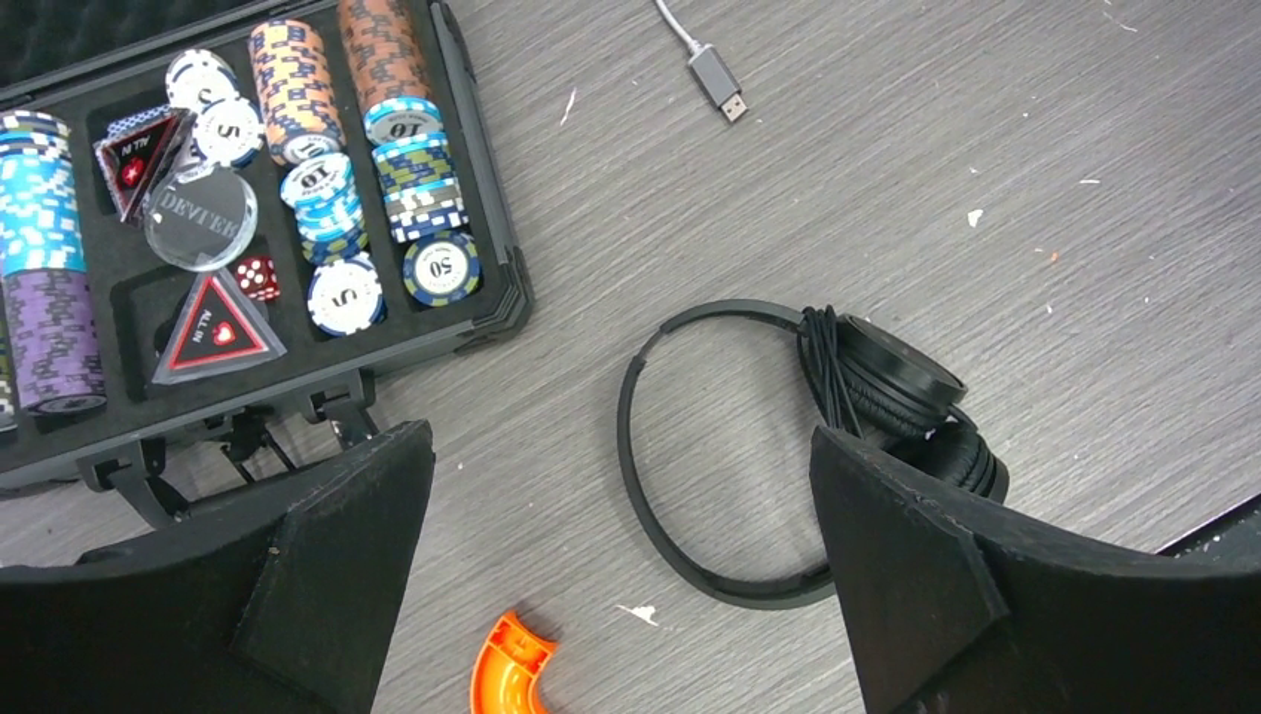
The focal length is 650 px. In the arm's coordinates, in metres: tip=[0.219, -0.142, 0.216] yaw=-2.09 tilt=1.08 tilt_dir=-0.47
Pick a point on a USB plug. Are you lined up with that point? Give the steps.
USB plug: at (707, 66)
Where the gripper would land, going straight down: (660, 471)
Gap right in the picture ~ 0.031 m
Gap up in the picture ~ 0.231 m
Picture right, in the arm's axes = (cos(yaw), sin(yaw)) = (cos(-2.09), sin(-2.09)) = (-0.496, -0.868)
Picture up, in the arm's axes = (-sin(yaw), cos(yaw)) = (0.868, -0.496)
Move = gap right * picture right + gap up * picture up = 0.031 * (-0.496, -0.868) + 0.231 * (0.868, -0.496) = (0.185, -0.141) m
Target = tip + move = (0.219, -0.142) + (0.185, -0.141) = (0.404, -0.283) m
Distance to move = sqrt(0.185**2 + (-0.141)**2) = 0.233 m
Lined up (within 0.02 m)? 0.233 >= 0.02, so no
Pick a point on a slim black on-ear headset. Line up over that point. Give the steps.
Slim black on-ear headset: at (882, 387)
Where the gripper would land, going straight down: (660, 471)
Gap right in the picture ~ 0.102 m
Gap up in the picture ~ 0.034 m
Picture right, in the arm's axes = (cos(yaw), sin(yaw)) = (cos(-2.09), sin(-2.09)) = (-0.496, -0.868)
Picture up, in the arm's axes = (-sin(yaw), cos(yaw)) = (0.868, -0.496)
Move = gap right * picture right + gap up * picture up = 0.102 * (-0.496, -0.868) + 0.034 * (0.868, -0.496) = (-0.021, -0.105) m
Target = tip + move = (0.219, -0.142) + (-0.021, -0.105) = (0.198, -0.247) m
Distance to move = sqrt((-0.021)**2 + (-0.105)**2) = 0.107 m
Already lined up (within 0.02 m)? 0.107 >= 0.02, so no
